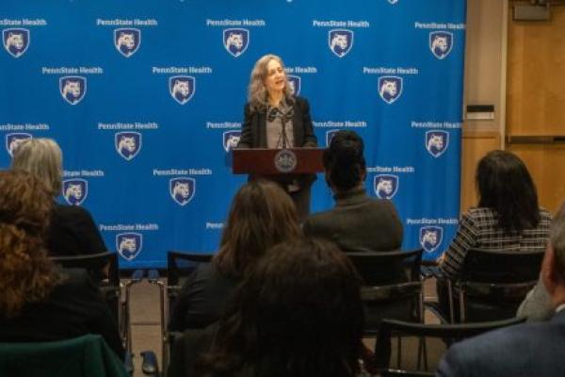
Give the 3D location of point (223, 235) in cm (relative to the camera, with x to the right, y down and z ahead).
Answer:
(-19, 15, 255)

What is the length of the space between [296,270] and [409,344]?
1.25 m

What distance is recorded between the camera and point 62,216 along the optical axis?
134 inches

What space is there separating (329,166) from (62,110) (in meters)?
3.33

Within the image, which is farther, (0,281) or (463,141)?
(463,141)

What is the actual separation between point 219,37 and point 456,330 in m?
4.61

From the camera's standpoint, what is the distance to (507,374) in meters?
1.32

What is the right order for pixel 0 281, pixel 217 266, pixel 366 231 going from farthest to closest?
pixel 366 231
pixel 217 266
pixel 0 281

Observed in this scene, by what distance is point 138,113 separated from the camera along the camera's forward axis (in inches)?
249

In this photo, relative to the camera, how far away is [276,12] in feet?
20.9

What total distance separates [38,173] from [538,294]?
2.23m

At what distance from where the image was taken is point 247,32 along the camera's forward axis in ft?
20.9

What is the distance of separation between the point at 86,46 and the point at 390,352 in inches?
182

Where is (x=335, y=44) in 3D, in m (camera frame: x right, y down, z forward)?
(0.43, -1.17, 6.48)

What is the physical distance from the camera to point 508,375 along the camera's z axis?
1.32 metres

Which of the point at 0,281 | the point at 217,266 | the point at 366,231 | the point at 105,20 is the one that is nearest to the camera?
the point at 0,281

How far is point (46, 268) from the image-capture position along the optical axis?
2.08 meters

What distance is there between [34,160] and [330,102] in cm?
338

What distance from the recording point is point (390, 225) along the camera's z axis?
3.40 meters

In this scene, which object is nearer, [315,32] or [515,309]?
[515,309]

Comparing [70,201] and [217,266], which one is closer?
[217,266]

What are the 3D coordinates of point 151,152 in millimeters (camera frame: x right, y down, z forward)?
(-1052, -290, 6375)

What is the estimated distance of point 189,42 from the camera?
20.8 ft
